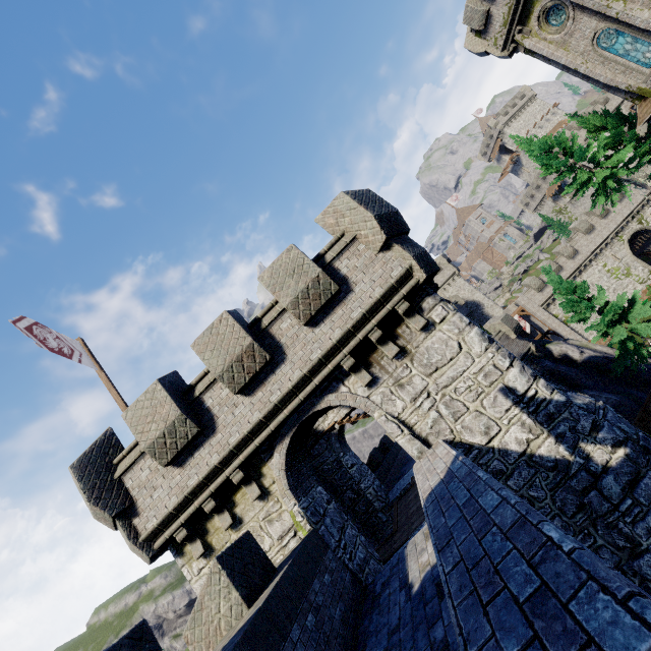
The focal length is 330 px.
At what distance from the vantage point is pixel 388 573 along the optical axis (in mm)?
6992

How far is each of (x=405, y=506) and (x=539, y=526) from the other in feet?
37.1

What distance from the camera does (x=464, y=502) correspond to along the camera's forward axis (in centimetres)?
361

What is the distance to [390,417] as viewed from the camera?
7.95 metres

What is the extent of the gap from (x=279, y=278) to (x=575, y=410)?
7.65 metres

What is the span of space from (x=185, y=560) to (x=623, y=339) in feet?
90.2

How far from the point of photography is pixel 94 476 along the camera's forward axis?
851 centimetres

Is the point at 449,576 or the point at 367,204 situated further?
the point at 367,204

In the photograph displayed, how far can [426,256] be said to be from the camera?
870 centimetres

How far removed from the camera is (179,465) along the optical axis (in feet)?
27.7

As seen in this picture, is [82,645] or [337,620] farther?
[82,645]

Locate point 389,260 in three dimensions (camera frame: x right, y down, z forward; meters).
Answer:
(1.67, -1.69, 8.54)

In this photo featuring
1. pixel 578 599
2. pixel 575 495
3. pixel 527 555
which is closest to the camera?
pixel 578 599

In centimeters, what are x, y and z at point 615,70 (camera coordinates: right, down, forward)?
(1896, -1663, 2125)

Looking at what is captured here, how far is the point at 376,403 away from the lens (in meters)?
8.23

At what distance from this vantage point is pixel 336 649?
519 centimetres

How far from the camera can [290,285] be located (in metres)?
8.41

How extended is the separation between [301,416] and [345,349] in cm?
210

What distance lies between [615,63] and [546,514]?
2864cm

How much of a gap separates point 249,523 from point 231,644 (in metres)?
4.24

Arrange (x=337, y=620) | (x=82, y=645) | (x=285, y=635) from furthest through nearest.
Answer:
(x=82, y=645)
(x=337, y=620)
(x=285, y=635)

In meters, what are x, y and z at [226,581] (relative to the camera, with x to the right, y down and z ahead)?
(-1.68, 4.34, 5.52)

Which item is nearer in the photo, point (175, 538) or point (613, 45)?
point (175, 538)
